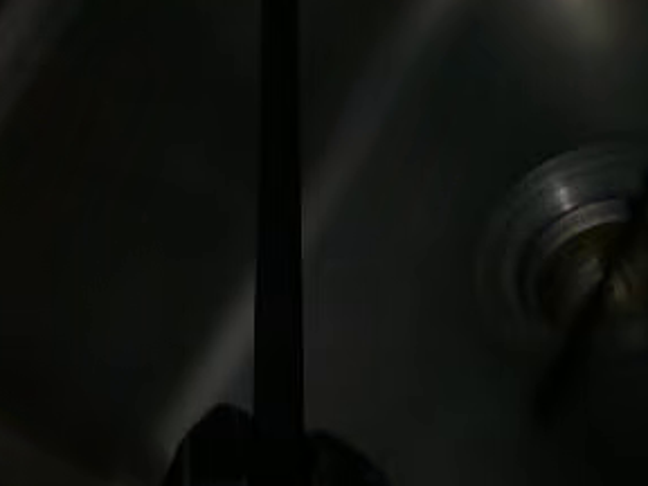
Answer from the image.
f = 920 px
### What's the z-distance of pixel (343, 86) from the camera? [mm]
505 millimetres

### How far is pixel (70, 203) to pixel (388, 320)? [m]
0.159 metres

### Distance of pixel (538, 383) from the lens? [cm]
40.9 centimetres

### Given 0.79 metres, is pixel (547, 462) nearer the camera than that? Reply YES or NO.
YES

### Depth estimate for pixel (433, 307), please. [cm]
44.3 centimetres

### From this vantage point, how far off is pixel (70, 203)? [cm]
40.4 centimetres

